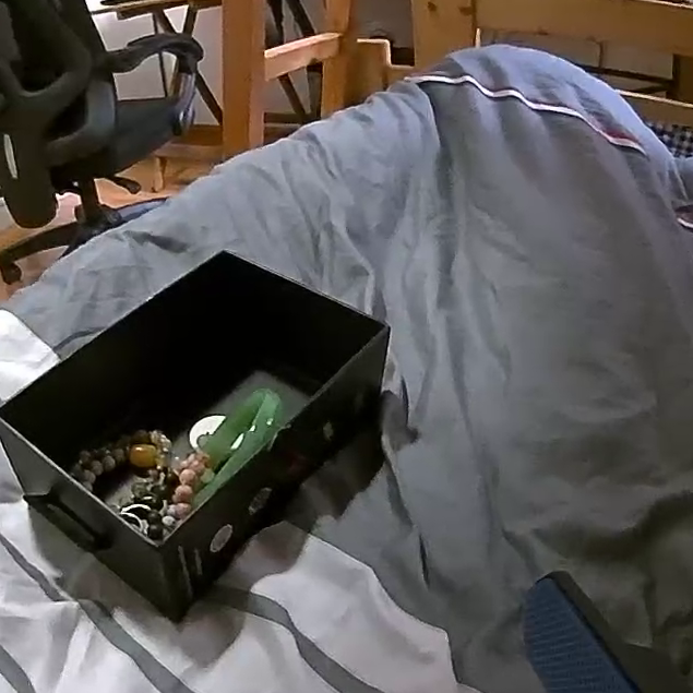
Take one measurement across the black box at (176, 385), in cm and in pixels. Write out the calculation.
Physical span ~ 13.1 cm
Opposite edges: (113, 324), (290, 495)
Span in the image = sqrt((290 - 113)**2 + (495 - 324)**2) = 246 px
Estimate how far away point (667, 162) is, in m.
0.543
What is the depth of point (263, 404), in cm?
31.7
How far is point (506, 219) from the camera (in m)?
0.471
